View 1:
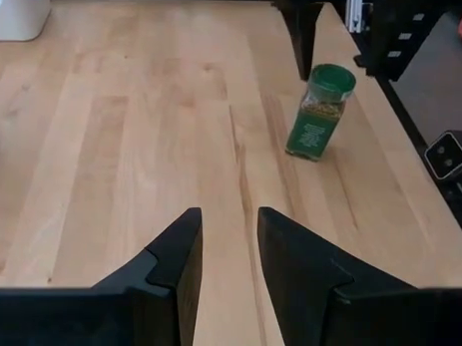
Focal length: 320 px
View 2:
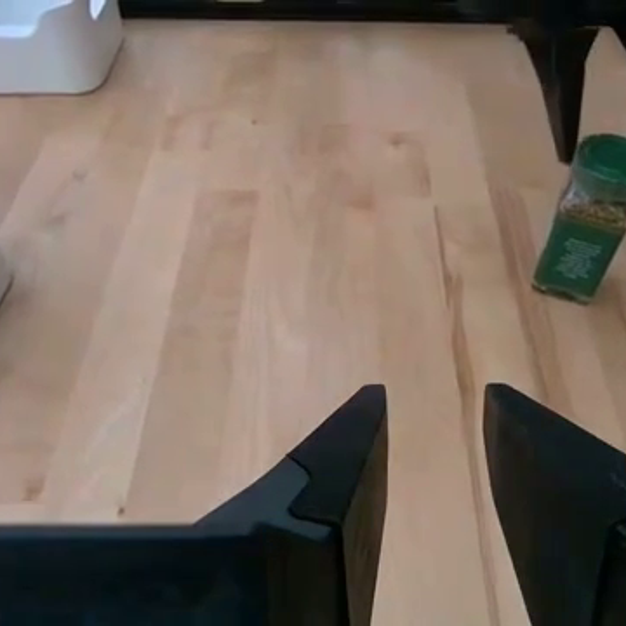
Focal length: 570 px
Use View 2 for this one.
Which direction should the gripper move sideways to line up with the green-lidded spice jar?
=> right
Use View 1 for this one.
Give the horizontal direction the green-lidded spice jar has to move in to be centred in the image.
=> left
